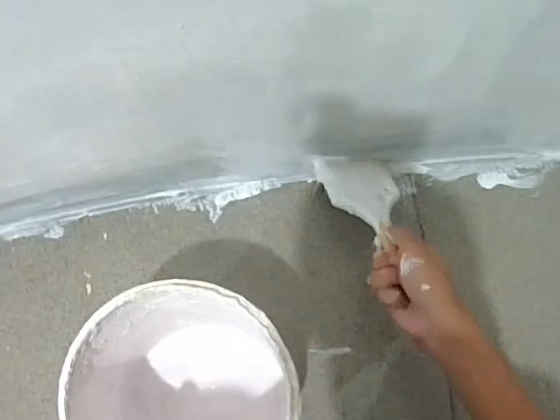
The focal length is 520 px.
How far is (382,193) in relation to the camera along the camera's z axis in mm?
532

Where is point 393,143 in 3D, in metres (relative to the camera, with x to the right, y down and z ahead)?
(0.125, -0.077, 0.561)

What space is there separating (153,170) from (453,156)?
366 millimetres

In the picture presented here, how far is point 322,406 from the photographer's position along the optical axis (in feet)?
1.724

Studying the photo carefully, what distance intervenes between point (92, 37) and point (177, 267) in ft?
1.020

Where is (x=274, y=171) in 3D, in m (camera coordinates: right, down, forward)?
(-0.006, -0.045, 0.609)

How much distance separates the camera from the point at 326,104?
0.495 metres

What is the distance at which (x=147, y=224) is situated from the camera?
1.977 ft

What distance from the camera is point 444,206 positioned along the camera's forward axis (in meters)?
0.606

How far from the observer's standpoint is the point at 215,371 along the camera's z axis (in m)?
0.537

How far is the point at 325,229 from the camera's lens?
59.4 centimetres

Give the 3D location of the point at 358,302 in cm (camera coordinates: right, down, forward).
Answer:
(8.8, 10.2, 56.5)

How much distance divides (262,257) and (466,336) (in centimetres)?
26.3

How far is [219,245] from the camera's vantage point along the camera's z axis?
591mm

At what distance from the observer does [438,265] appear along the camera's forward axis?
0.421m
